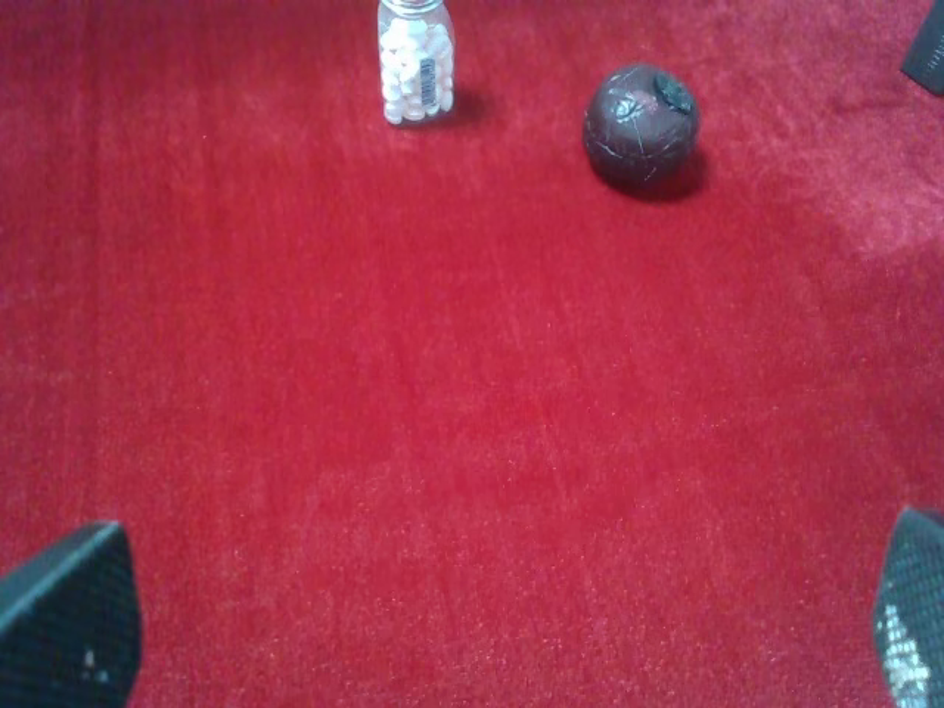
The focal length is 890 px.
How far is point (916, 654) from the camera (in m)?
0.095
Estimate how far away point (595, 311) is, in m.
0.441
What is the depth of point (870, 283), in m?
0.460
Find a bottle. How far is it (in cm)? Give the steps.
Pixel: (415, 67)
Edge pixels: (379, 62), (453, 62)
Size in the image = 453 − 379 = 74 px
Physical size ≈ 3.9 cm
Depth = focal length × physical size ÷ size in the image = 890 × 3.9 ÷ 74 = 46.9 cm
